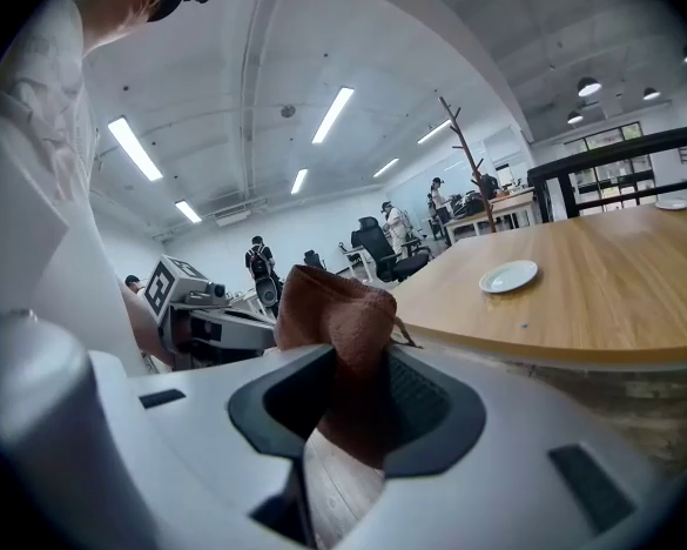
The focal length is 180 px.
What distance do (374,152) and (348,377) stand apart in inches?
242.65

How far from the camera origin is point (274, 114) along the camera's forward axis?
2272 millimetres

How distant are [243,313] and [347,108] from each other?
4.19 metres

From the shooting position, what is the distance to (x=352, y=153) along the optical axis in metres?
4.50

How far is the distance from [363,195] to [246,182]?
3.59m

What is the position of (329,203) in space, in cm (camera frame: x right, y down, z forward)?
(-46.8, -225.5, 534.7)

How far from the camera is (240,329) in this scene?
7.15 inches

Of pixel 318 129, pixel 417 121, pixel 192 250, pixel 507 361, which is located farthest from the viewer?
pixel 192 250

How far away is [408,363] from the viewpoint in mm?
76

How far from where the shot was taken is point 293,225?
5100 millimetres

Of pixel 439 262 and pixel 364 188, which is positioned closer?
pixel 439 262

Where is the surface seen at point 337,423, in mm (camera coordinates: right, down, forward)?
(-5, 92, 93)

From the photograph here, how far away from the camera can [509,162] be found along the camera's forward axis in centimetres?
298.4

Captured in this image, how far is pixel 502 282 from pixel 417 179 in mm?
5887

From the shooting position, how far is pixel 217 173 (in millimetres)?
3062

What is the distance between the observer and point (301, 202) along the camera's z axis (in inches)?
200.89

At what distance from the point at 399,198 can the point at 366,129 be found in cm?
252.1

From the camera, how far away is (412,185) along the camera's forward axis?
5.08 m

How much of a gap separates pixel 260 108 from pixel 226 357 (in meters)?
3.50

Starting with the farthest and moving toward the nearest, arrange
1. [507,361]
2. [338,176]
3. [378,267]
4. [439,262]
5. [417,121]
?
[338,176] → [417,121] → [378,267] → [439,262] → [507,361]

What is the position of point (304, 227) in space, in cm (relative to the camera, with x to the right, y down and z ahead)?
(-119.0, -143.5, 520.4)

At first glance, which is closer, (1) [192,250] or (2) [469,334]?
(2) [469,334]
